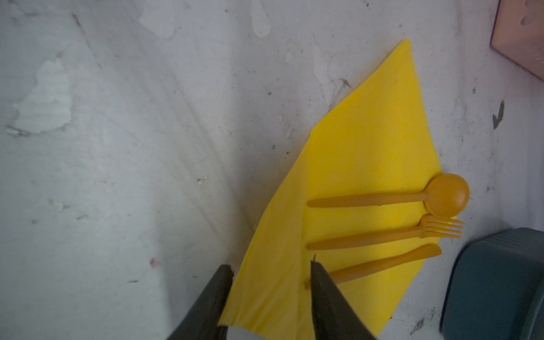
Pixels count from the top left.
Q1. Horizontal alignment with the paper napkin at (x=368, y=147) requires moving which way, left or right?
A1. right

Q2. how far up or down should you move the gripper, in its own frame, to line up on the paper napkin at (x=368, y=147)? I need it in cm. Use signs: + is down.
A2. -3.5

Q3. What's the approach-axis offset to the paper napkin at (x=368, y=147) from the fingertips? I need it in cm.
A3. 7.0

